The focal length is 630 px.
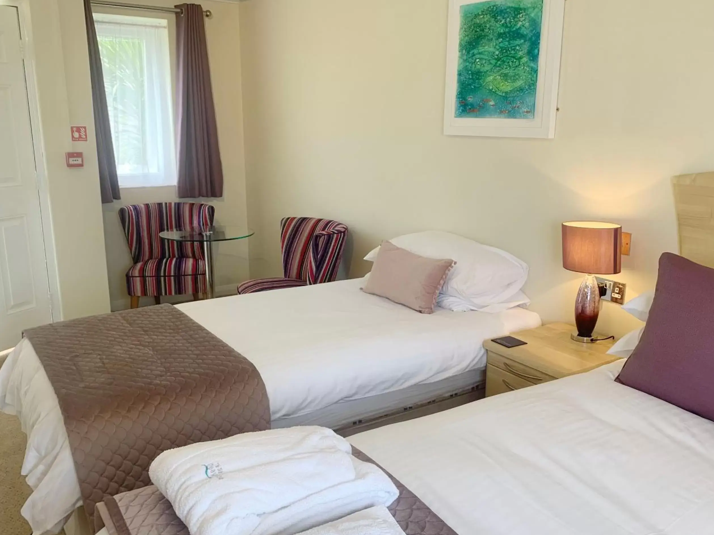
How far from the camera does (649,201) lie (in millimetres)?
2496

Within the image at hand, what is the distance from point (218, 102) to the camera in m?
5.23

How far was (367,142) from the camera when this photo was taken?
3992 millimetres

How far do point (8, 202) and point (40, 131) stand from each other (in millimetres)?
482

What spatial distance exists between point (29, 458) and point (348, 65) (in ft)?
9.77

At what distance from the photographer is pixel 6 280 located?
4.00 meters

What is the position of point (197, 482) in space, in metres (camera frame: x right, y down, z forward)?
(-0.33, 0.45, 1.31)

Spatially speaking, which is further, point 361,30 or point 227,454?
point 361,30

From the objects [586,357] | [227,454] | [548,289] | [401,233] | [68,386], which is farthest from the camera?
[401,233]

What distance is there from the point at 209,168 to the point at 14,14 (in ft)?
5.63

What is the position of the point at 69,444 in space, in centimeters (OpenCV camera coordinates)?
(-88, 54, 192)

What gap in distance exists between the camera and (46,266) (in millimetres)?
4205

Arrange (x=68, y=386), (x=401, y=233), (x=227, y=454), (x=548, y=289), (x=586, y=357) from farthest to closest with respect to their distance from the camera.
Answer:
(x=401, y=233) > (x=548, y=289) > (x=586, y=357) > (x=68, y=386) > (x=227, y=454)

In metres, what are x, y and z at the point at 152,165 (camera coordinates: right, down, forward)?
(-1.61, -0.81, 5.02)

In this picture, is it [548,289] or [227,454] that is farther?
[548,289]

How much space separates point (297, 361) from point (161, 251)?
2826 millimetres

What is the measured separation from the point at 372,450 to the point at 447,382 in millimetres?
1114

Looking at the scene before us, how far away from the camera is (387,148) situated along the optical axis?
3841 mm

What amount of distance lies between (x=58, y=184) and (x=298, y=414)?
263 centimetres

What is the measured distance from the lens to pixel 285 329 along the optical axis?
2729mm

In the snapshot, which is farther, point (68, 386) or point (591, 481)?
point (68, 386)

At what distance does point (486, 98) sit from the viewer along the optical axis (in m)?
3.12

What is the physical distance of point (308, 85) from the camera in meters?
4.48
